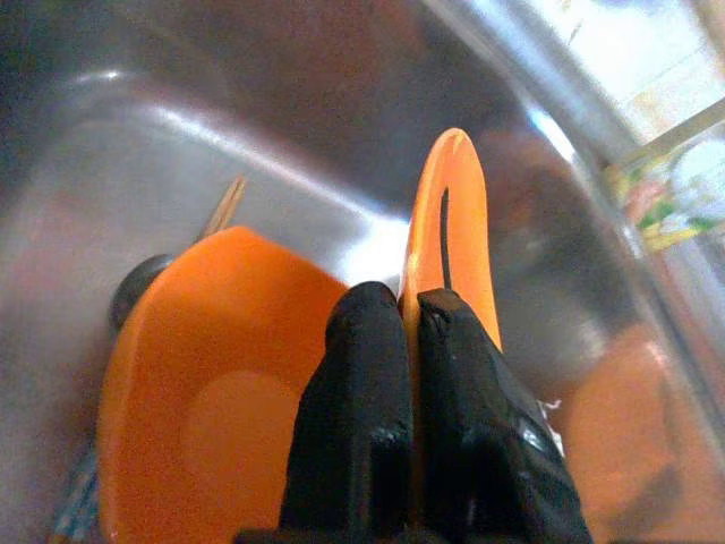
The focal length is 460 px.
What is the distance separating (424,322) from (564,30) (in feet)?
1.15

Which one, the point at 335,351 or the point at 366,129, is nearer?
the point at 335,351

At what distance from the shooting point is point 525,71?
29.1 centimetres

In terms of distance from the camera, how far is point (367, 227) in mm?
344

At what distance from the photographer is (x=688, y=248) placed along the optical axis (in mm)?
366

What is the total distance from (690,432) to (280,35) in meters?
0.31

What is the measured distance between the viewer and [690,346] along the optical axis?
0.864 ft

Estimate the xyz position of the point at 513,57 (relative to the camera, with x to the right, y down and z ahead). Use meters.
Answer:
(0.093, -0.141, 0.291)

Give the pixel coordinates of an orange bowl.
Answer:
(215, 397)

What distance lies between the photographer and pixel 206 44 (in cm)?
22.0

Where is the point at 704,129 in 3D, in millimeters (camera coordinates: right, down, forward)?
(239, -104, 322)

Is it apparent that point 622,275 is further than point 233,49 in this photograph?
Yes

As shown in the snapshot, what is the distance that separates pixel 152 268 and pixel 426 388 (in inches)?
7.57

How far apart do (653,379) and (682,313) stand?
0.06 metres

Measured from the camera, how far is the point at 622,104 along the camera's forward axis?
0.39 meters

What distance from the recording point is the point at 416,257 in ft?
0.31

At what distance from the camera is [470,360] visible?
6.9cm

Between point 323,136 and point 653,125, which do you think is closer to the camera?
point 323,136
